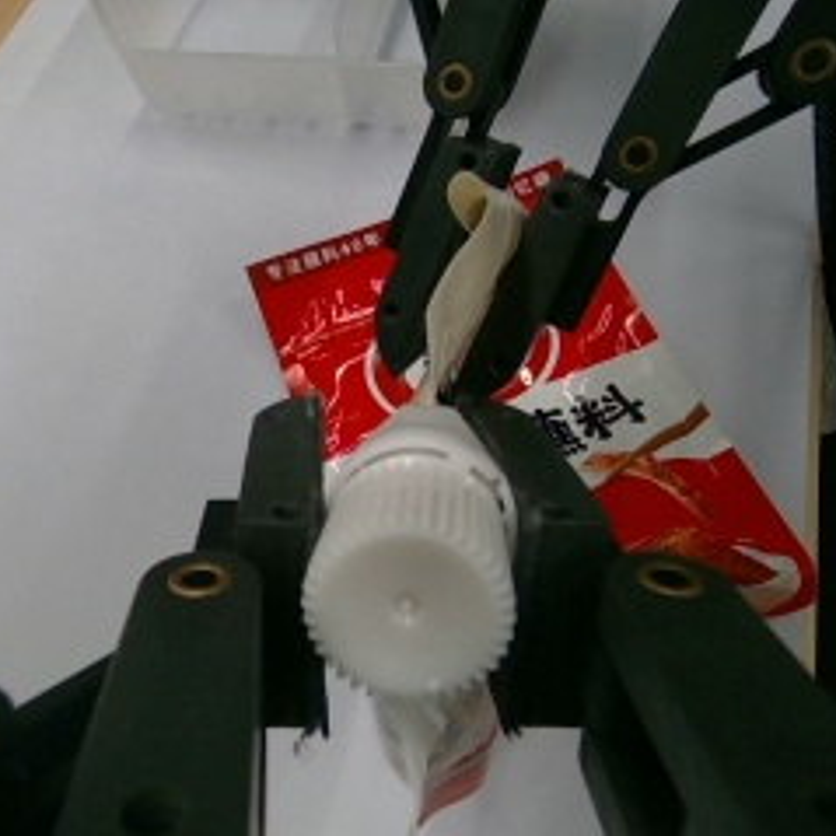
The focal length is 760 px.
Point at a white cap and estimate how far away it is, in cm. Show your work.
Pixel: (407, 585)
Edge pixels: (316, 550), (508, 550)
Apparent span = 508 - 316 = 192 px
True span ≈ 1.9 cm
Depth = focal length * true span / apparent span = 760 * 1.9 / 192 = 7.5 cm
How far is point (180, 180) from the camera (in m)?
0.42
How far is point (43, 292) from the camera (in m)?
0.40
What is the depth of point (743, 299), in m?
0.33
